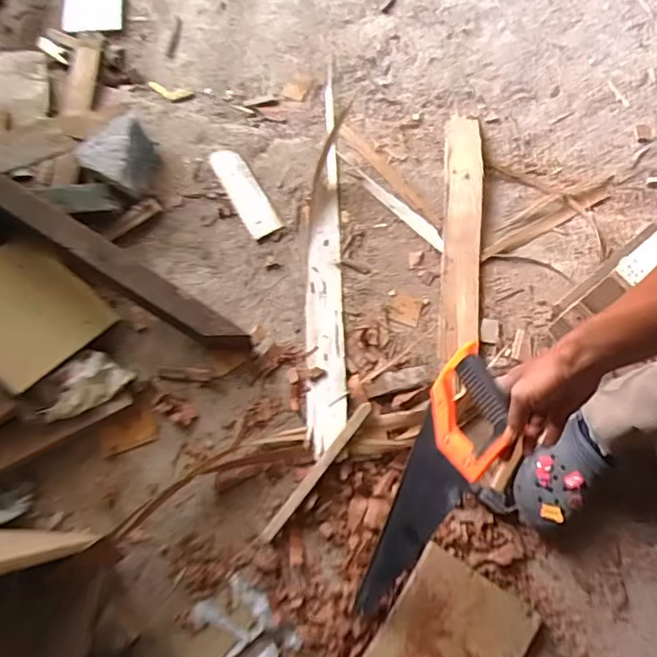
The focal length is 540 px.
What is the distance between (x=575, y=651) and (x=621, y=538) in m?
0.18

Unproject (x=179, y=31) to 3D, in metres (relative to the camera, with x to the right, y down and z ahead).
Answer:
(-0.321, -0.638, 1.163)

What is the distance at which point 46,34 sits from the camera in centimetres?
112.2

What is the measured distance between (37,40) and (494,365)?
111.7 centimetres

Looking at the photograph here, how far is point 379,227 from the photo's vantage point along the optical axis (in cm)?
99.9

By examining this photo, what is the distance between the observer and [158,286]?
0.86m

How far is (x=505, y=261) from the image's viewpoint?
98.0 cm

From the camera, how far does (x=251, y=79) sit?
112.3 centimetres

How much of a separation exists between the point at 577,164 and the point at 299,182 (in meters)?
0.56

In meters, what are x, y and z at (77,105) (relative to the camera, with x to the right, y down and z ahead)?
(-0.482, -0.428, 1.039)

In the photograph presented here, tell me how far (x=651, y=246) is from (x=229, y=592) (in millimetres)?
798

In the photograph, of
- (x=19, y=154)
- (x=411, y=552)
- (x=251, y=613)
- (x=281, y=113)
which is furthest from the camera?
(x=281, y=113)

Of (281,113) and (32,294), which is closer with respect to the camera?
(32,294)

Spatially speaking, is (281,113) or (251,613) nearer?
(251,613)

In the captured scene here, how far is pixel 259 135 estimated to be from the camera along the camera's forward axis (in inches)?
41.68

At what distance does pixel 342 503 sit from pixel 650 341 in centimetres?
53.9

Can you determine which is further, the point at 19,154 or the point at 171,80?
the point at 171,80

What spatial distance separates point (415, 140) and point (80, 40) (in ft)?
2.37

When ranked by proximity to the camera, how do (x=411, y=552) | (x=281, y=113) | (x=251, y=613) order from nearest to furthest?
(x=411, y=552)
(x=251, y=613)
(x=281, y=113)

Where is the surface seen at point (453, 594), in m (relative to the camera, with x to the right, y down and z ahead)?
(0.183, 0.390, 0.792)

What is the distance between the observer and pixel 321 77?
113.1 centimetres

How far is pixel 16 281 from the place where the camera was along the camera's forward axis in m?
0.87

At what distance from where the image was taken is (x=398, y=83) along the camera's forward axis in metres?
1.14
